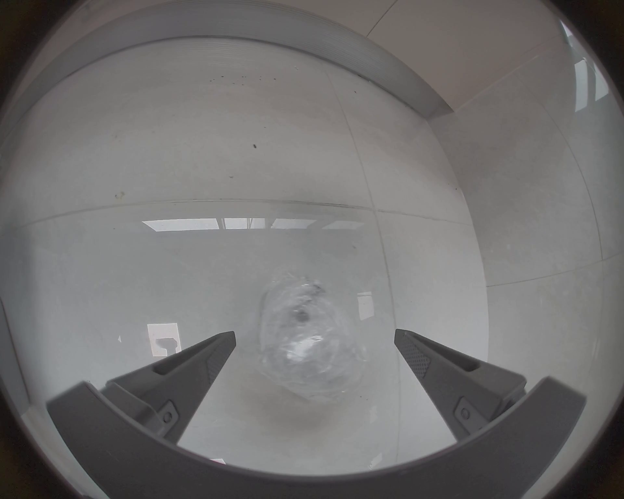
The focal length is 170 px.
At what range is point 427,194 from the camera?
0.29 meters

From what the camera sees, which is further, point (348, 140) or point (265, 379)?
point (348, 140)

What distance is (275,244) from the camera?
0.459 ft

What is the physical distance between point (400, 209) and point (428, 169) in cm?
23.3

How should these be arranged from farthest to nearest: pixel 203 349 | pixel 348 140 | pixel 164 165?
pixel 348 140
pixel 164 165
pixel 203 349

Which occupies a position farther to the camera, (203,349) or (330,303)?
(330,303)

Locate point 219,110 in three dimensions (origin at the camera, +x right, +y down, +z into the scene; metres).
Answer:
(-0.106, -0.159, 0.143)

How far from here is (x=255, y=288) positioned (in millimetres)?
125

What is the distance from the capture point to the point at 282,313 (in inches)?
5.09

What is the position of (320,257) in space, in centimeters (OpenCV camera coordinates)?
(0.8, 0.6, 15.6)

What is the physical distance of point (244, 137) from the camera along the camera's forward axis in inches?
5.87

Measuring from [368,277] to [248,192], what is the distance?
146mm

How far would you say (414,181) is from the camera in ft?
0.91

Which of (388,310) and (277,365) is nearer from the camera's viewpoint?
(277,365)

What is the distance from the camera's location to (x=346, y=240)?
0.17 metres

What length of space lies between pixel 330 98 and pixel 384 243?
0.27m

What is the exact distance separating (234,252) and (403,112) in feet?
2.04

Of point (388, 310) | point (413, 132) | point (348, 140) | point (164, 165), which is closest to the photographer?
point (164, 165)

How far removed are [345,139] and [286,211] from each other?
0.525 feet

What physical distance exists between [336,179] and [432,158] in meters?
0.40

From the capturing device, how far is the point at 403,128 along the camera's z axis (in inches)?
13.55

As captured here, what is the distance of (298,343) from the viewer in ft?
0.42

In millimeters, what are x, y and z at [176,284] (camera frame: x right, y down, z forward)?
(-98, 25, 100)
